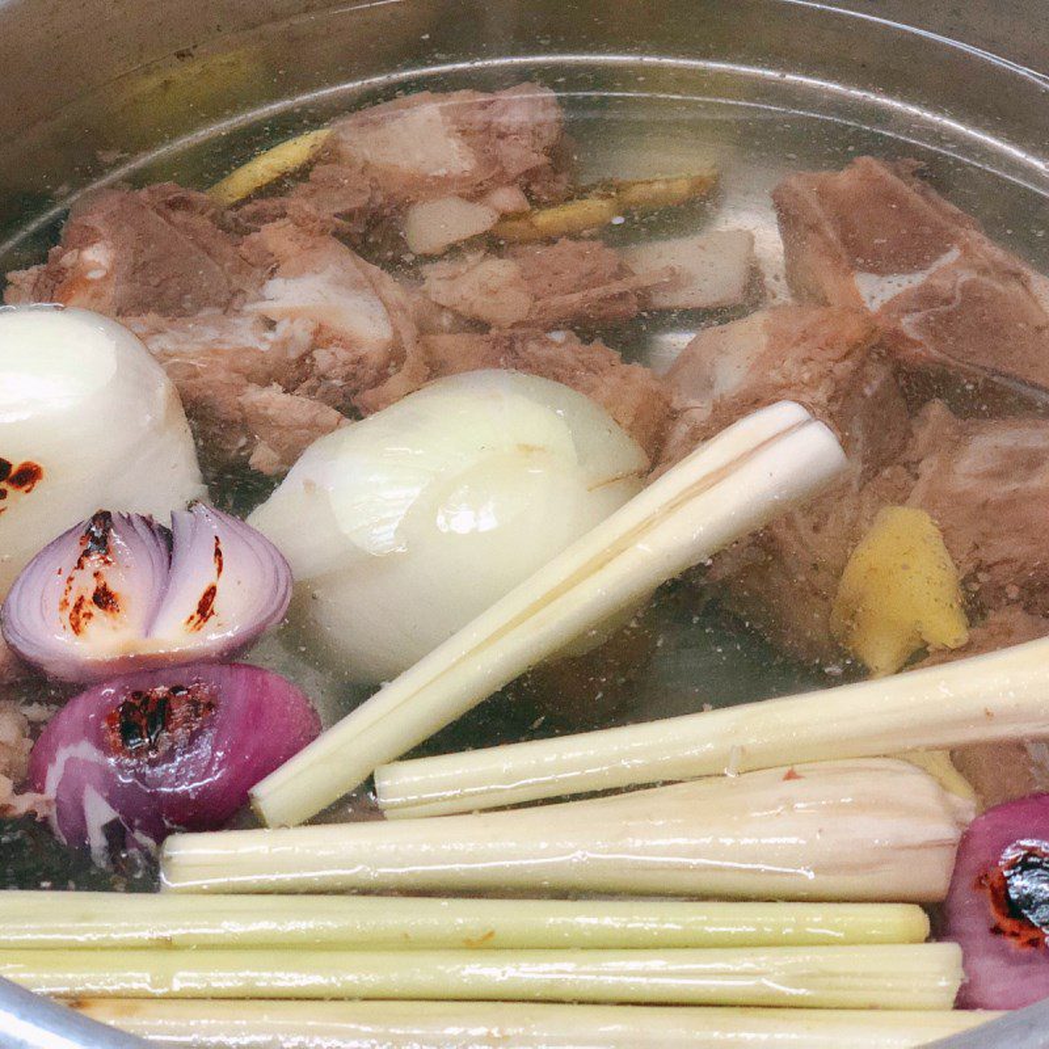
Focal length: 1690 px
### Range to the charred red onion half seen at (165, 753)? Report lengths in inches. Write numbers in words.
thirteen inches

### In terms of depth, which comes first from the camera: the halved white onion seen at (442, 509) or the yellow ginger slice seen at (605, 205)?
the halved white onion

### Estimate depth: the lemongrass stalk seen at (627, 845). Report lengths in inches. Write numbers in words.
thirteen inches

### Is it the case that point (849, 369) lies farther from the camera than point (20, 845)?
yes

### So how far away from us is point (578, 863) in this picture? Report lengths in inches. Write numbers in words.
thirteen inches

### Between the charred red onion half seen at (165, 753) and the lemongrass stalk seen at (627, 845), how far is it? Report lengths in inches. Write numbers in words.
four inches

